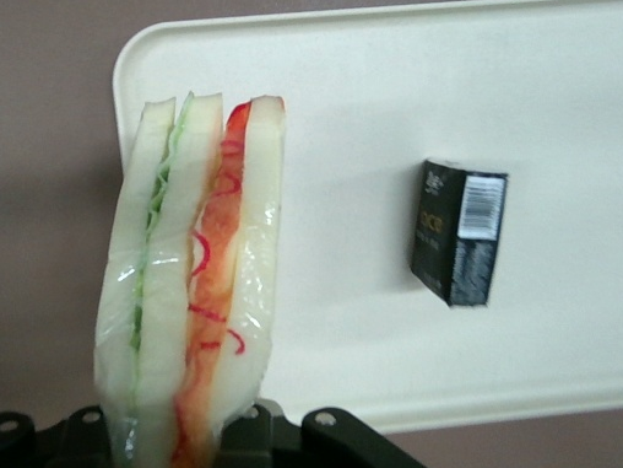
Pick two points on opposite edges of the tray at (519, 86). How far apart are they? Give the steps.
Physical span ≈ 27.4 cm
Edge pixels: (373, 9), (403, 430)
Span in the image = √((403 − 373)² + (430 − 9)²) = 422 px
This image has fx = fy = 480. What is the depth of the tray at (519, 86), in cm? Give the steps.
Distance from the camera = focal length × physical span ÷ span in the image = 480 × 27.4 ÷ 422 = 31.2 cm
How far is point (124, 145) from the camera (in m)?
0.279
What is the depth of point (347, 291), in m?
0.305
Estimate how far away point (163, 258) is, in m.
0.124
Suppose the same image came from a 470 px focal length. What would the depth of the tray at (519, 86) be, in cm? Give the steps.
Distance from the camera = focal length × physical span ÷ span in the image = 470 × 27.4 ÷ 422 = 30.5 cm
